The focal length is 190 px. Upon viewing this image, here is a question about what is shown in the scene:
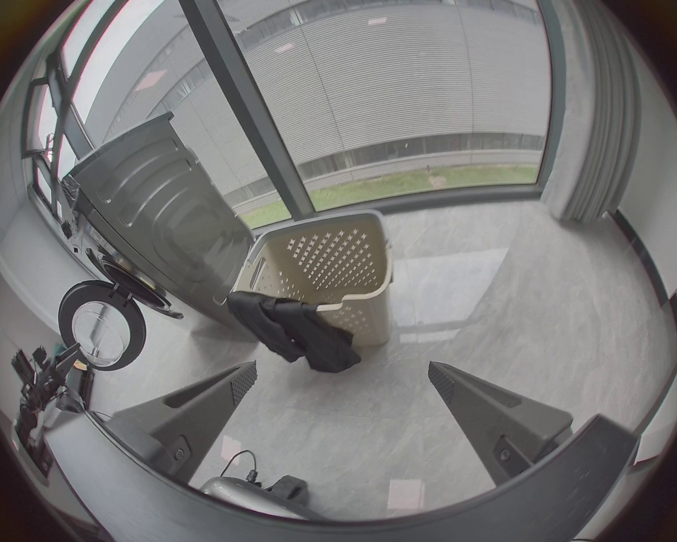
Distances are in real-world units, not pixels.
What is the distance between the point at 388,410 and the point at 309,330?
35.1cm

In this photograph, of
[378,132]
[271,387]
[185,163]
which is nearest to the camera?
[185,163]

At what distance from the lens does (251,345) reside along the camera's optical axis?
721 mm

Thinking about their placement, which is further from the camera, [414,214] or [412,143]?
[414,214]

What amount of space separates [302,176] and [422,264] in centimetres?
75.3

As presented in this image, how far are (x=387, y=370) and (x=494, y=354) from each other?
13.56 inches

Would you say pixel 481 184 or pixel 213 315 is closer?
pixel 213 315

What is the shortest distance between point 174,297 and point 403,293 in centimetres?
75.5

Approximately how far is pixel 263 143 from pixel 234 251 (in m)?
0.470

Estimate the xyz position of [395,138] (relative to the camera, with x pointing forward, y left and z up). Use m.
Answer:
(0.736, -0.270, 0.623)

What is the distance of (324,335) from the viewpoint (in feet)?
1.376

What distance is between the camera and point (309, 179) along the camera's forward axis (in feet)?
3.084

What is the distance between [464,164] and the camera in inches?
30.89

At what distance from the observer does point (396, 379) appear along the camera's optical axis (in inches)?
19.69

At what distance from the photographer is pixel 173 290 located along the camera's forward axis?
1.316ft

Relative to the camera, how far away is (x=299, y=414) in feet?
1.665

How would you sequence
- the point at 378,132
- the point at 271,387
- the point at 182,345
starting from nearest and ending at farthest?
the point at 271,387 → the point at 378,132 → the point at 182,345

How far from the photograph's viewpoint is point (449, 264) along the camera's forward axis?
685 mm

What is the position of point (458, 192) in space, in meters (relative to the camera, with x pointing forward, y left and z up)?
(0.870, -0.664, 0.436)

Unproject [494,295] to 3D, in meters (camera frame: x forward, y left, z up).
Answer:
(0.545, -0.564, -0.090)

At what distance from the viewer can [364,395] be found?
1.631 feet

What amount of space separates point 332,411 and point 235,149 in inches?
47.90
